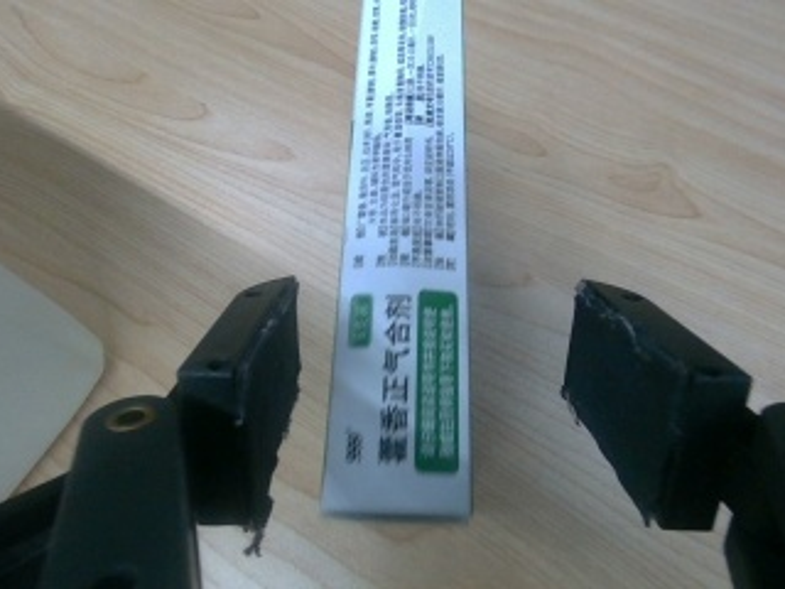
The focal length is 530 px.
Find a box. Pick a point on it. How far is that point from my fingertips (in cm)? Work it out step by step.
Where the fingertips would meet: at (423, 335), depth ≈ 11.2 cm
Box: at (410, 295), depth ≈ 11.1 cm
Ahead = object depth - fingertip depth = 11.1 - 11.2 = -0.1 cm
Right of the fingertips ≈ -0.3 cm
Down from the fingertips ≈ -0.8 cm
Total distance = √(ahead² + right² + down²) = √((-0.1)² + (-0.3)² + (-0.8)²) = 0.9 cm
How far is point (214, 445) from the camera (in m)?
0.074
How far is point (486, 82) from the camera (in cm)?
24.9
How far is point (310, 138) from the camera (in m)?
0.242
